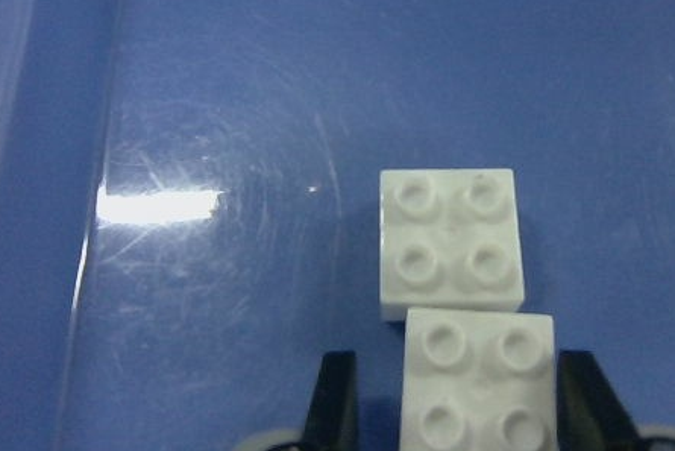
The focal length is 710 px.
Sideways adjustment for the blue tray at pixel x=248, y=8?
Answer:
From here, 59 millimeters left.
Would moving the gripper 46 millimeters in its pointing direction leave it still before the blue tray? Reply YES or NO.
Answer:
YES.
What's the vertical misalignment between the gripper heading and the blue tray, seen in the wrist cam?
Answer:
That's 90 millimeters up, gripper frame.
